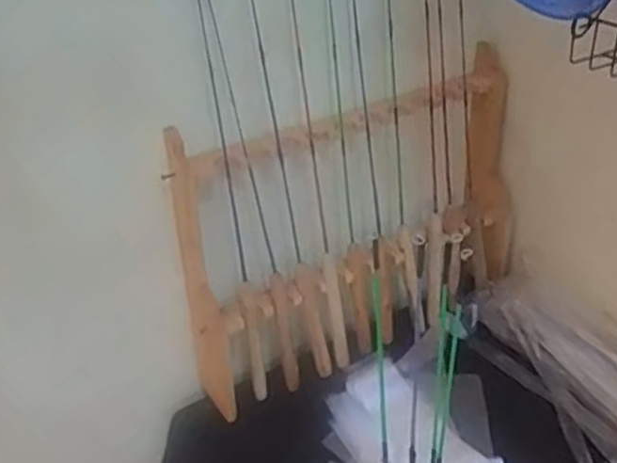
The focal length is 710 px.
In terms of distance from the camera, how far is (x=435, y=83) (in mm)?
908

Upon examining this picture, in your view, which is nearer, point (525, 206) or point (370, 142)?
point (370, 142)

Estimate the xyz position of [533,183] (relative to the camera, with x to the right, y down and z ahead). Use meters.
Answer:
(0.318, -0.069, 0.995)

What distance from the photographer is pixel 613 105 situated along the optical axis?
0.82 m

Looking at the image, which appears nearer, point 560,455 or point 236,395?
point 560,455

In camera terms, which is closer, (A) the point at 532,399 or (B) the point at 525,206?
(A) the point at 532,399

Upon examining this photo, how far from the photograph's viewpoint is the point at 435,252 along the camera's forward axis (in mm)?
1001

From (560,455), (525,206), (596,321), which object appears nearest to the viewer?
(560,455)

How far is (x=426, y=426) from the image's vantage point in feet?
2.84

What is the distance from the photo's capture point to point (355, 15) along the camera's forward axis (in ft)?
2.74

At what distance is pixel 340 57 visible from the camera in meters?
0.84

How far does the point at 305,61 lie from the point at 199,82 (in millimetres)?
129

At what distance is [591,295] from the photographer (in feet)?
3.07

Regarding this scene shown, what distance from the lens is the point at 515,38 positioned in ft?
3.07

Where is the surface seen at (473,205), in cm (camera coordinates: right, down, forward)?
(23.9, -3.8, 102.5)

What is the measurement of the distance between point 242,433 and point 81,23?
1.886ft

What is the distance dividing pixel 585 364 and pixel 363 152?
387mm

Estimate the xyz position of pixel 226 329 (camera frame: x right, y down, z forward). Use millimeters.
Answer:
(-100, 120, 876)

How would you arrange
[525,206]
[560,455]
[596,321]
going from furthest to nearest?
1. [525,206]
2. [596,321]
3. [560,455]

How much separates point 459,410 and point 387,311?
0.568ft

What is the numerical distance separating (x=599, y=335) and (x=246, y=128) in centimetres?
51.6

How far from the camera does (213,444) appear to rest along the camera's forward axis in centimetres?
97.6

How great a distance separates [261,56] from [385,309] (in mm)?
393
